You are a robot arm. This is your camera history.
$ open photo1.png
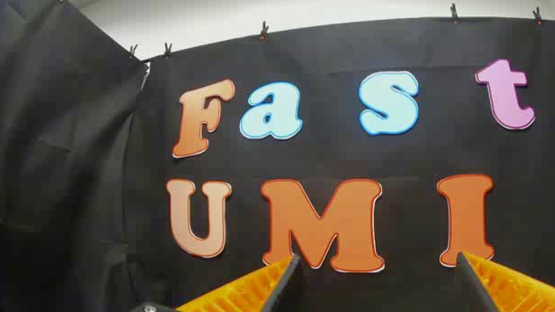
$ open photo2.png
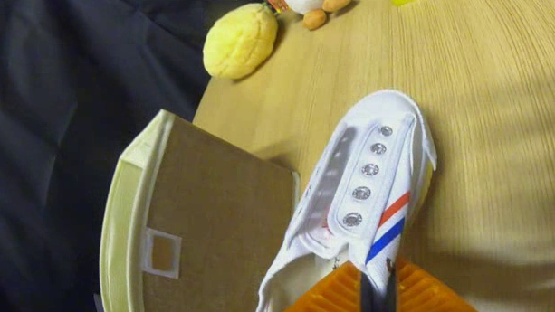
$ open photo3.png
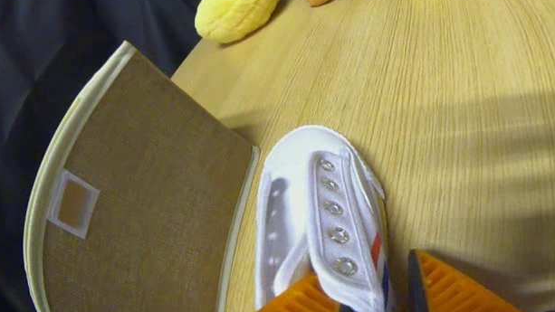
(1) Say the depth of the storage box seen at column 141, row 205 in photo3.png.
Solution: 20.1 centimetres
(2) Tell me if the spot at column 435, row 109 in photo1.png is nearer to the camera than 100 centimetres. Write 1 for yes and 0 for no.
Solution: 1
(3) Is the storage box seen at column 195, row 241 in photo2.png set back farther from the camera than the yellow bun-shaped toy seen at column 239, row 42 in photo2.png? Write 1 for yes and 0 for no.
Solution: 0
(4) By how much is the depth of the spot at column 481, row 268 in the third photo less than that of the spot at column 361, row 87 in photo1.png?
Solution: 83.8 centimetres
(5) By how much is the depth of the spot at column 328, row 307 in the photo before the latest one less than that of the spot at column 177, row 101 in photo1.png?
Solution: 123.9 centimetres
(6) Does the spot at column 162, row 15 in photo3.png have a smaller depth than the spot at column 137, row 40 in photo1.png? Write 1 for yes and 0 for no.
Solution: 1
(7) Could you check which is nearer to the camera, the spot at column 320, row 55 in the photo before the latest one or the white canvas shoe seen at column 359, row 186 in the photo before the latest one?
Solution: the white canvas shoe seen at column 359, row 186 in the photo before the latest one
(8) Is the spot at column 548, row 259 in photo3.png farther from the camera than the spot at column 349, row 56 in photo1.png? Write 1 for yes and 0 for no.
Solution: 0
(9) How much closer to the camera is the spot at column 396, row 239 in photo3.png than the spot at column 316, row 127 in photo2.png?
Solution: 18.9 centimetres
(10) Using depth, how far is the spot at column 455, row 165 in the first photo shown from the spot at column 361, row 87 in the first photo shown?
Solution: 43.9 centimetres
